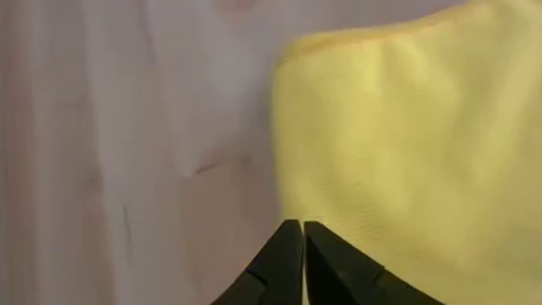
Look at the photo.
Can you estimate how far point (524, 144) is from point (287, 24) in mm? Format: JSON -> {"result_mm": 138}
How far into the scene is point (529, 210), counting from the camera in mm? Format: JSON -> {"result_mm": 150}
How far back from the lens is point (287, 24) in mm? Format: JSON -> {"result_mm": 228}
Out of point (216, 204) and point (524, 144), which one is the farther away? Format: JSON -> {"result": "point (216, 204)"}
For point (161, 128) and point (352, 178), which is farther from the camera? Format: JSON -> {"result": "point (161, 128)"}
Is the separation between point (197, 246) and the camera under 300 millimetres? Format: JSON -> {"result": true}
